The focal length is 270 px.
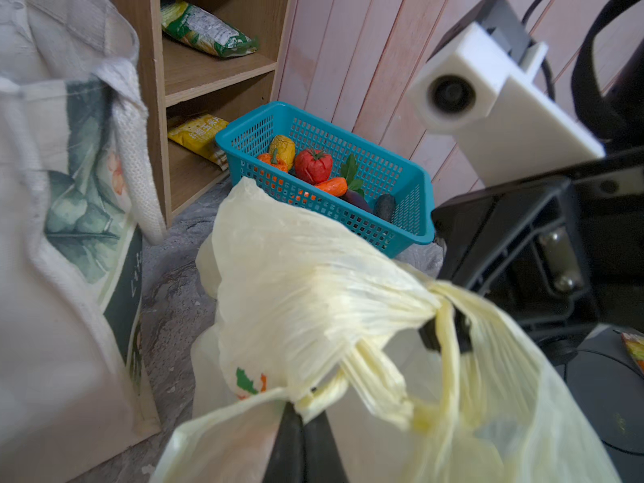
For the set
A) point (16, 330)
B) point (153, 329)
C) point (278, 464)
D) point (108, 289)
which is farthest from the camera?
point (153, 329)

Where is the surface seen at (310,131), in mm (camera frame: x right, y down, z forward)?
(-28, -217, 584)

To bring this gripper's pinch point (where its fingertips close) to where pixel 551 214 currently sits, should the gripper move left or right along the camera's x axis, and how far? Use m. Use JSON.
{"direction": "right", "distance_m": 0.108}

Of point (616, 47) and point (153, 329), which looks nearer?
point (153, 329)

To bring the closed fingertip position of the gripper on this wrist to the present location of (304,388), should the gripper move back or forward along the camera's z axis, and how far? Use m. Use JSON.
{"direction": "back", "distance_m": 0.019}

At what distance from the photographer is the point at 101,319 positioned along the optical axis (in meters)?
0.137

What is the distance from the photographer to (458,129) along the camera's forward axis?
0.149 m

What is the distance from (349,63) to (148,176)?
0.512 metres

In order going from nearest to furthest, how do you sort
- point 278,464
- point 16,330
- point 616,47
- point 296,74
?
1. point 278,464
2. point 16,330
3. point 616,47
4. point 296,74

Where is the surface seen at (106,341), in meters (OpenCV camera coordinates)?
(-0.121, 0.053, 0.142)

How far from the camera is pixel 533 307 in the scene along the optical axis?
0.450 ft

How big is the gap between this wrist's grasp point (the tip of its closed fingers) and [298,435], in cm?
2.3

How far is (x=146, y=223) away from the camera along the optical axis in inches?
7.39

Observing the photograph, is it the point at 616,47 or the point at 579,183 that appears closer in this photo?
the point at 579,183

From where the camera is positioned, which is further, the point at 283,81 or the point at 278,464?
the point at 283,81

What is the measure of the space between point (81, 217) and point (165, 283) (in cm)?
20.5

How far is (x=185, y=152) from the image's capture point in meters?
0.484

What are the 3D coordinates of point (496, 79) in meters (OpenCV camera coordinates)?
(0.072, -0.062, 0.120)

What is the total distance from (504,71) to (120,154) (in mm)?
190

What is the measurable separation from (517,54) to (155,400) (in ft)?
1.135

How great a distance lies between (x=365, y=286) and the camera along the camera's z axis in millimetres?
89

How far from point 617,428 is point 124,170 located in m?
0.666

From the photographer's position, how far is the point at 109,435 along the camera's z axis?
7.72 inches

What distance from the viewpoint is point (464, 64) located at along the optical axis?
0.118 meters

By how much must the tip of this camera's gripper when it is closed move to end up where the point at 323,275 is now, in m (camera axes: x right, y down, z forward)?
(0.008, -0.043, -0.004)

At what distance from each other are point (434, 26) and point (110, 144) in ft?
1.806

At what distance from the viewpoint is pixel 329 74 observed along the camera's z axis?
1.884ft
